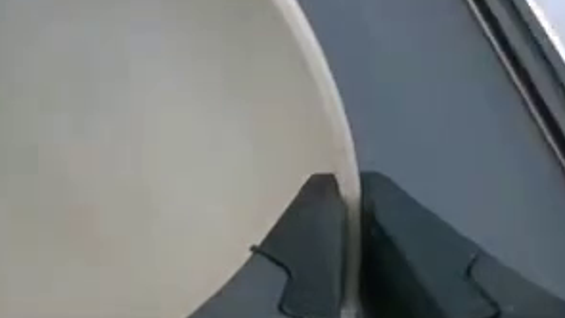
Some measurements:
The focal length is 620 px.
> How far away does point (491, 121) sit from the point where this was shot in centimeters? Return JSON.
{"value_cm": 32.2}
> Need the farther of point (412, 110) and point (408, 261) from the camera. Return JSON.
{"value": "point (412, 110)"}
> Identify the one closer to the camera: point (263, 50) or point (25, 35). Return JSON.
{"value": "point (263, 50)"}
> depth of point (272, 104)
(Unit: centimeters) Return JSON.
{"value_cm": 11.9}
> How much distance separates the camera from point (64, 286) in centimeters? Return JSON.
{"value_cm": 15.3}
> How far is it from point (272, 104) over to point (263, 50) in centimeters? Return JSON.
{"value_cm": 1.1}
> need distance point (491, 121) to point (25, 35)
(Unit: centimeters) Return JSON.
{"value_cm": 25.1}
